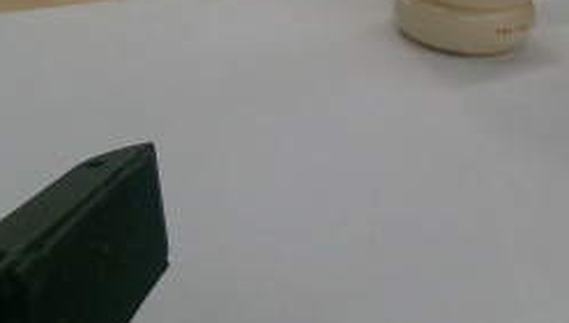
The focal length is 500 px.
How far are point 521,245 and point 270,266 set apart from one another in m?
0.101

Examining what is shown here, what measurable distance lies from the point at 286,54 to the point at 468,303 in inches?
8.40

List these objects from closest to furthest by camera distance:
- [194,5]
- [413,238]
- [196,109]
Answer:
[413,238], [196,109], [194,5]

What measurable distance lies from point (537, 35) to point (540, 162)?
17.4 centimetres

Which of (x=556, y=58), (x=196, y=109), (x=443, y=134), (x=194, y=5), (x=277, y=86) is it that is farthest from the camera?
(x=194, y=5)

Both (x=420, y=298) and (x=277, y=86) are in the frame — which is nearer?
(x=420, y=298)

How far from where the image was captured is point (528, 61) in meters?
0.327

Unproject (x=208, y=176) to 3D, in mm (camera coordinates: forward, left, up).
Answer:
(233, 33, -7)

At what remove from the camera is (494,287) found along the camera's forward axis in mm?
177

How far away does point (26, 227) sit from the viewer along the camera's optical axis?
0.226 ft

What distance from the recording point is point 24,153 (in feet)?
0.815

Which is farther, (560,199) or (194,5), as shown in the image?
(194,5)

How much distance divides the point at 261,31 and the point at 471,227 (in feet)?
0.736

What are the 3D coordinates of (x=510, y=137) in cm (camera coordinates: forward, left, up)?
(25.3, -12.1, 1.3)

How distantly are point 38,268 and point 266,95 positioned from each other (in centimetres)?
23.3

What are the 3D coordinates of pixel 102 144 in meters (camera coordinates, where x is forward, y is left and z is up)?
(0.255, 0.086, 0.008)

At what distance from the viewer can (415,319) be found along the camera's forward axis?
168 millimetres

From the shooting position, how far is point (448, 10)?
0.316 metres

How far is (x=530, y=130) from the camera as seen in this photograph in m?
0.258

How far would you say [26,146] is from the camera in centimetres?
25.3

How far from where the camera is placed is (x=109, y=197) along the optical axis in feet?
0.259

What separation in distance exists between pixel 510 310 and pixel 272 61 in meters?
0.215

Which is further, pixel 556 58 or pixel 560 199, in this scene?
pixel 556 58
